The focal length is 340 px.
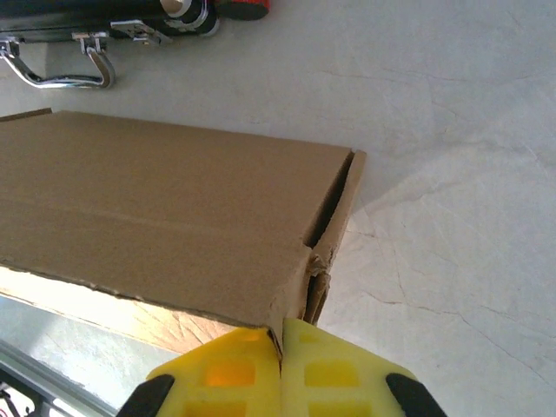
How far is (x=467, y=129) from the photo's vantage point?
226mm

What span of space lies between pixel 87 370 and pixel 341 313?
29.3 cm

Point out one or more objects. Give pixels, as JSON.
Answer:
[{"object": "box", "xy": [165, 201]}]

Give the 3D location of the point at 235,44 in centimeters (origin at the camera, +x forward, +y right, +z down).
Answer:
(26.4, -3.0, -12.8)

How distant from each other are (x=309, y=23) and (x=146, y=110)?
15.4cm

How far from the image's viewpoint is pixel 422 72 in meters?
0.23

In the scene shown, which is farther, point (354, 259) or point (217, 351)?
point (354, 259)

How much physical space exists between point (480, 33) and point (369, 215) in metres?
0.14

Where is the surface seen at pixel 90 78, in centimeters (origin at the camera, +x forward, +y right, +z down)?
(29.8, -16.1, -11.6)

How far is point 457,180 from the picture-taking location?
0.23 metres

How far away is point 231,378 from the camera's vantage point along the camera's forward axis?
0.233 feet

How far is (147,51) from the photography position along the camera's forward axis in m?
0.29

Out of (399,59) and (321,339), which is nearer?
(321,339)

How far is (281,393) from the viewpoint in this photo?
0.202 feet

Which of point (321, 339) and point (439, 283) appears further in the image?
point (439, 283)

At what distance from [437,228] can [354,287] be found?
7.6 cm

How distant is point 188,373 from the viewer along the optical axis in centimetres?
6.6

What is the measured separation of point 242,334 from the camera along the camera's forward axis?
0.263 feet
